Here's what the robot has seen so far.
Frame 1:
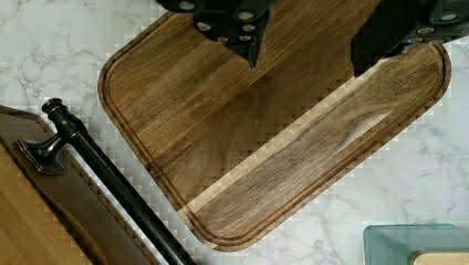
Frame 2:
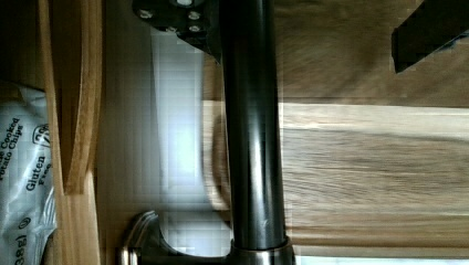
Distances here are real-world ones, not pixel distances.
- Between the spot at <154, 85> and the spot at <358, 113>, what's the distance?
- 4.7 in
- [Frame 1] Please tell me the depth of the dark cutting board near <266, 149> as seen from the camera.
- 17.0 in
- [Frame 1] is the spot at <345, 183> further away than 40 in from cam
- nope
